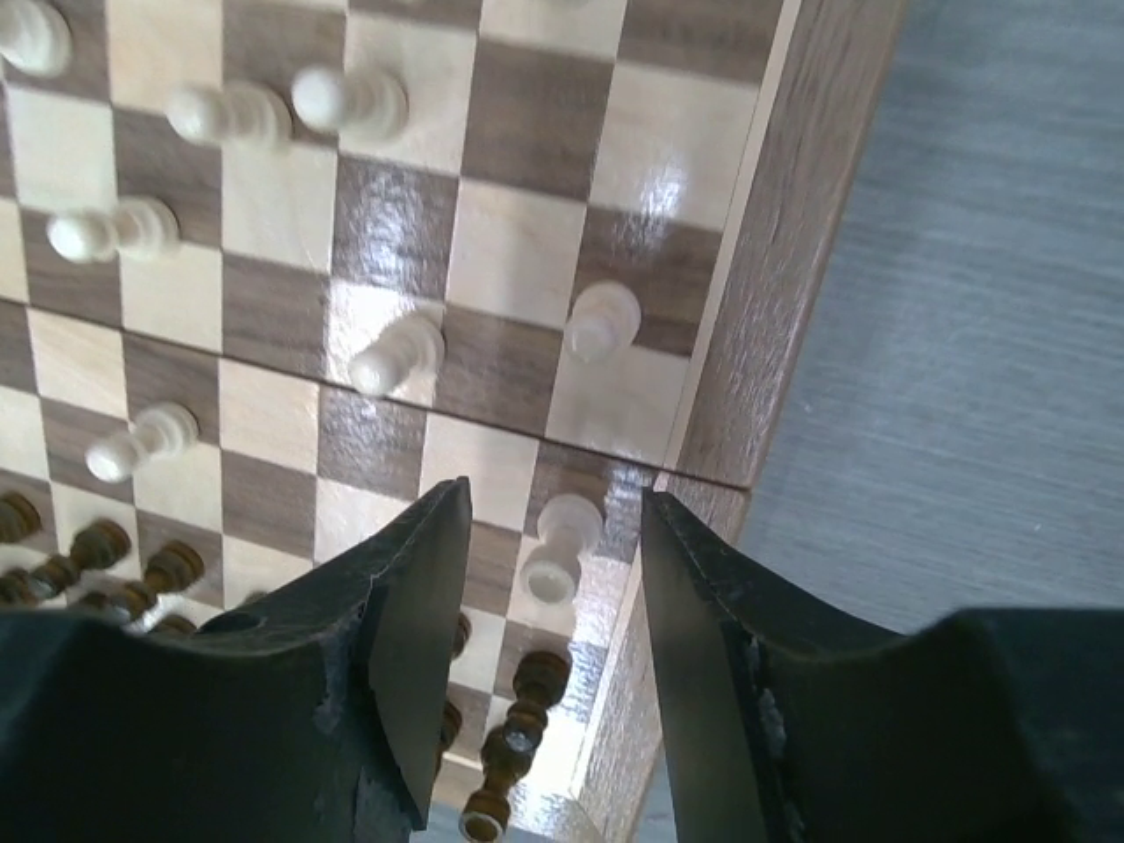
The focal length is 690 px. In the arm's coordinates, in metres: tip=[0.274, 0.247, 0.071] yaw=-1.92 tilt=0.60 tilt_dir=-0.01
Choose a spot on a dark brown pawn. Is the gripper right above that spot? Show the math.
Dark brown pawn: pixel (21, 522)
Going straight down, the gripper lands at: (578, 458)
Error right in the picture: about -0.180 m
Error up in the picture: about -0.036 m
Picture right, in the arm's axes = (cos(yaw), sin(yaw)) = (cos(-1.92), sin(-1.92)) = (-0.342, -0.940)
Picture up, in the arm's axes = (-sin(yaw), cos(yaw)) = (0.940, -0.342)
Move = error right * picture right + error up * picture up = -0.180 * (-0.342, -0.940) + (-0.036) * (0.940, -0.342) = (0.028, 0.182) m
New position = tip + move = (0.274, 0.247) + (0.028, 0.182) = (0.302, 0.429) m
Distance to move = sqrt(0.028^2 + 0.182^2) = 0.184 m
Lined up (within 0.02 m)? 0.184 >= 0.02, so no
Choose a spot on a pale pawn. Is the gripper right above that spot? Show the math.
Pale pawn: pixel (137, 229)
Going straight down, the gripper lands at: (578, 458)
Error right in the picture: about -0.107 m
Error up in the picture: about 0.056 m
Picture right, in the arm's axes = (cos(yaw), sin(yaw)) = (cos(-1.92), sin(-1.92)) = (-0.342, -0.940)
Picture up, in the arm's axes = (-sin(yaw), cos(yaw)) = (0.940, -0.342)
Move = error right * picture right + error up * picture up = -0.107 * (-0.342, -0.940) + 0.056 * (0.940, -0.342) = (0.089, 0.081) m
New position = tip + move = (0.274, 0.247) + (0.089, 0.081) = (0.363, 0.328) m
Distance to move = sqrt(0.089^2 + 0.081^2) = 0.120 m
Lined up (within 0.02 m)? 0.120 >= 0.02, so no
